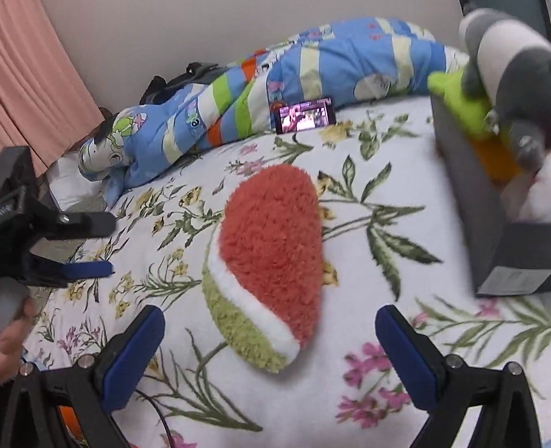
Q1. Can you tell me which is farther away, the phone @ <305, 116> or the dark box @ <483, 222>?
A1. The phone

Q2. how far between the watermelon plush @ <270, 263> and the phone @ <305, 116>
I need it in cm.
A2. Approximately 49.9cm

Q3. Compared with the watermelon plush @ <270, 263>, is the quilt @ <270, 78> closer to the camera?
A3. No

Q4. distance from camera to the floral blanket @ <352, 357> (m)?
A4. Approximately 0.202m

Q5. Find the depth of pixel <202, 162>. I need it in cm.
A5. Approximately 70.5cm

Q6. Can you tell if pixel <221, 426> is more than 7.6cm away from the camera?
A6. Yes

